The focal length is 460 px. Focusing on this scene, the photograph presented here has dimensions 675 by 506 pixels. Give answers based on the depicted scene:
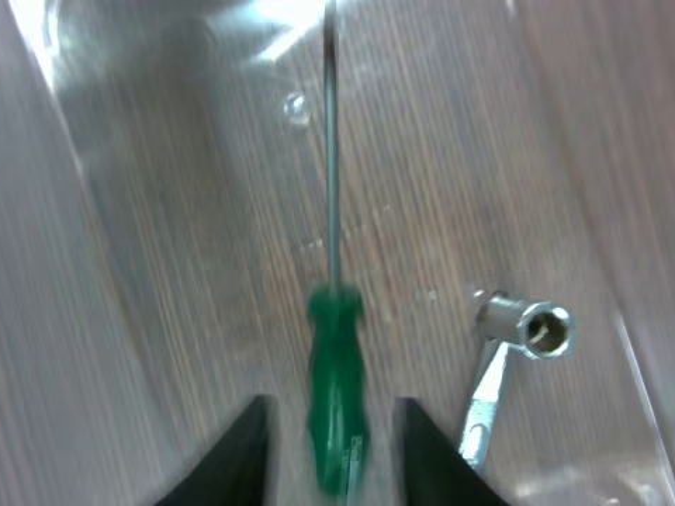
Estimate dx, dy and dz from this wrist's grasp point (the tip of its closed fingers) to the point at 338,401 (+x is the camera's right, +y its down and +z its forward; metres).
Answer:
(0.001, 0.018, 0.066)

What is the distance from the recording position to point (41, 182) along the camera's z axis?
0.157m

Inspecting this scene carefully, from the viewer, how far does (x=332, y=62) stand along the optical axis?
0.514 feet

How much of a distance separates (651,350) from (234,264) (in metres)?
0.153

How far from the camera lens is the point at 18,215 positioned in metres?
0.158

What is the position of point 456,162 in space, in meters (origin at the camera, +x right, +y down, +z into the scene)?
(0.041, -0.032, 0.159)

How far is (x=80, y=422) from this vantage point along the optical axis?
161 millimetres

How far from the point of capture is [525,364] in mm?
163

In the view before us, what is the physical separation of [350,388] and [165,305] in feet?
0.235

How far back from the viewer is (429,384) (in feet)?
0.534

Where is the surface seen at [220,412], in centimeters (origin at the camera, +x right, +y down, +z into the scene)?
(-4.2, 5.7, 16.2)

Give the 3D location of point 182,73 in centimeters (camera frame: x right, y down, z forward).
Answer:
(-5.4, -6.2, 15.6)

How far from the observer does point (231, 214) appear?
159 mm

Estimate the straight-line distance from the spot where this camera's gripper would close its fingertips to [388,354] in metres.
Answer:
0.070

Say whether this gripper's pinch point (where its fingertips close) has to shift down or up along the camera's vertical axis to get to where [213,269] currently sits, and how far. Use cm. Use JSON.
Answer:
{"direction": "up", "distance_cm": 2.9}

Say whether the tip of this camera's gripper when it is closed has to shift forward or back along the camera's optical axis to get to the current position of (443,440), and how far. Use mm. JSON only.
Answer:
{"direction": "back", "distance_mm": 22}

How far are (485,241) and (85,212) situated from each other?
0.462 feet

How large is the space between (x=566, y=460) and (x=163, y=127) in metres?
0.186

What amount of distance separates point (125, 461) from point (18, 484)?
0.130 ft

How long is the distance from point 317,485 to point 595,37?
187 mm

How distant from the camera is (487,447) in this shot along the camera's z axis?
0.539 ft

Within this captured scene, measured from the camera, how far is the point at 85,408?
161 mm
